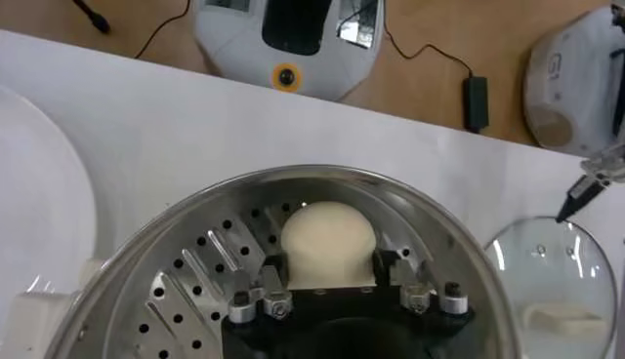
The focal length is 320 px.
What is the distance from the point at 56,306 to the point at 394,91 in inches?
48.54

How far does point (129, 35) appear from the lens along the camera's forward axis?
1.011m

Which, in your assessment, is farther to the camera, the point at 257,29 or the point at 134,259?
the point at 257,29

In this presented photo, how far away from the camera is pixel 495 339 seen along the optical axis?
0.239 meters

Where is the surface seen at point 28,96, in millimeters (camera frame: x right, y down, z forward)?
(-303, -95, 337)

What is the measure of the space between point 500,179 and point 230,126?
39.6 cm

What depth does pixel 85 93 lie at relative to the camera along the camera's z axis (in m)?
0.349

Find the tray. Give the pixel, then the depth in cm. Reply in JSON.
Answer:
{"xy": [196, 282], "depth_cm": 24.2}

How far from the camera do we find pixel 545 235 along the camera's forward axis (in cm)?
48.5

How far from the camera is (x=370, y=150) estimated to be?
43.1 centimetres

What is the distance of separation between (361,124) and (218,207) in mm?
251

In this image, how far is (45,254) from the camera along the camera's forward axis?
33.8 centimetres

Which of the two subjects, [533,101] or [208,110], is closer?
[208,110]

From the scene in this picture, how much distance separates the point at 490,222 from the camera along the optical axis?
0.477m

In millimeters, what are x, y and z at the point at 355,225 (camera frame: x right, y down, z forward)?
(29, 28, 229)

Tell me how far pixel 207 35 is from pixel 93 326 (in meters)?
0.840

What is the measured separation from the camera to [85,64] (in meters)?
0.347

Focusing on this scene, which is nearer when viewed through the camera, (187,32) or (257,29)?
(257,29)
